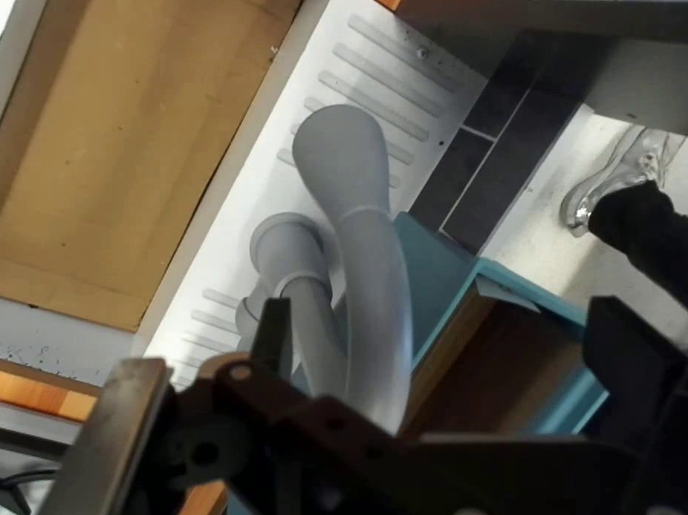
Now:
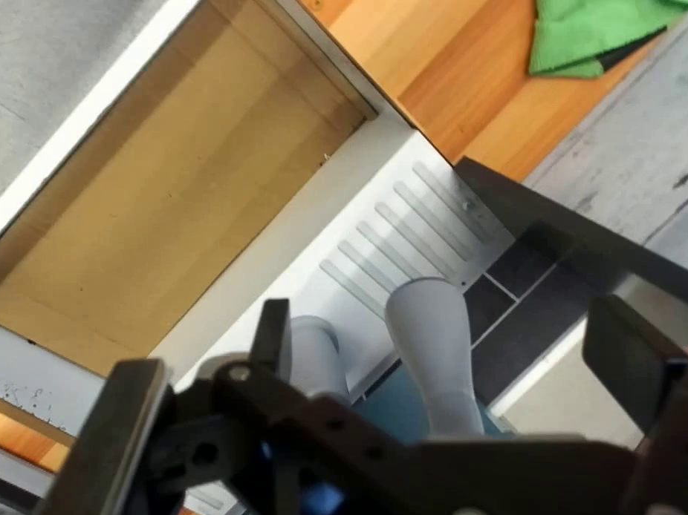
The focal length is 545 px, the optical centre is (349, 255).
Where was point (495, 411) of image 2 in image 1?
[482, 256]
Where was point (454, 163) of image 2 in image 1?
[394, 7]
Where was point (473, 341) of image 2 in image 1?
[457, 198]
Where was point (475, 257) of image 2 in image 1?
[448, 111]
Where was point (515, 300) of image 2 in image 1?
[492, 140]
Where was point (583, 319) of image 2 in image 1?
[565, 131]
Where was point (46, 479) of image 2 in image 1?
[70, 426]
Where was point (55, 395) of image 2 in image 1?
[62, 350]
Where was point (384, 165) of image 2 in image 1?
[316, 27]
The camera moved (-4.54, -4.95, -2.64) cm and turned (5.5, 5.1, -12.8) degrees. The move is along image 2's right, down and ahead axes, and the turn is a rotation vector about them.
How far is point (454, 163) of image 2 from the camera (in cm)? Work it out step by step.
In image 1: (394, 7)
Lens distortion: small
With the camera's turn undone = (394, 7) rotated by (-5.5, -5.1, 12.8) degrees = (391, 79)
Shift in y = 79 - 163 = -84 px
Pixels from centre = 79 - 255 = -176 px
Depth = (focal length * move down - pixels from centre * move ahead) / shift = (545 * (-4.95) - (-176) * (-2.64)) / (-84) = (-2697.75 - 464.64) / (-84) = -3162.39 / (-84) = 37.6 cm
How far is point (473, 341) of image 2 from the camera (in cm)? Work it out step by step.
In image 1: (457, 198)
Lens distortion: small
With the camera's turn undone = (457, 198) rotated by (-5.5, -5.1, 12.8) degrees = (411, 270)
Shift in y = 270 - 341 = -71 px
Pixels from centre = 270 - 255 = 15 px
Depth = (focal length * move down - pixels from centre * move ahead) / shift = (545 * (-4.95) - 15 * (-2.64)) / (-71) = (-2697.75 - (-39.6)) / (-71) = -2658.15 / (-71) = 37.4 cm
